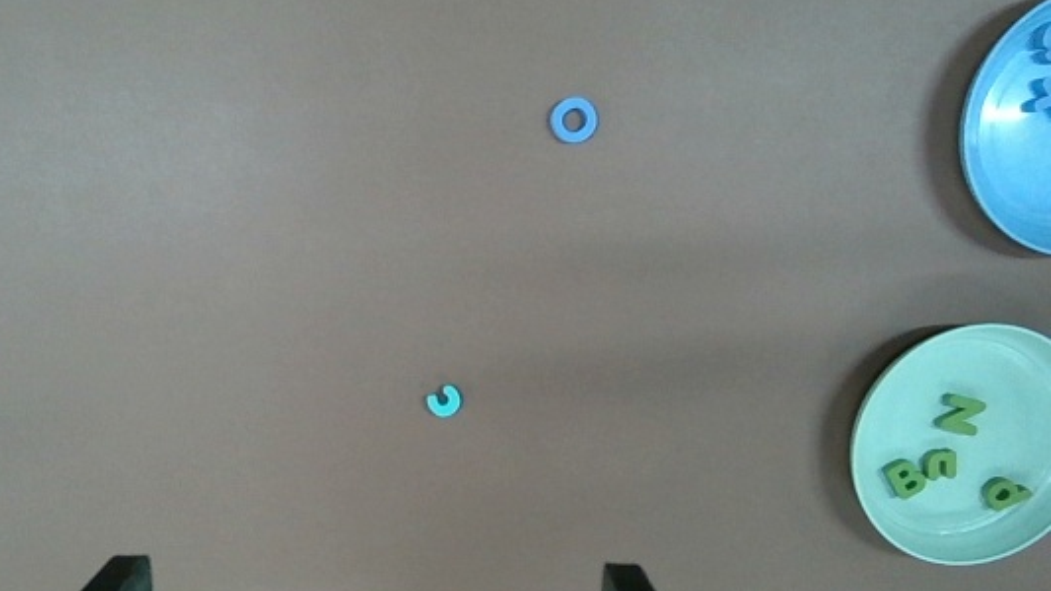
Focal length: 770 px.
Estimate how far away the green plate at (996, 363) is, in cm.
62.8
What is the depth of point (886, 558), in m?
0.637
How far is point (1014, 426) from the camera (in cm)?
60.9
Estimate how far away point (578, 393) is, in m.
0.603
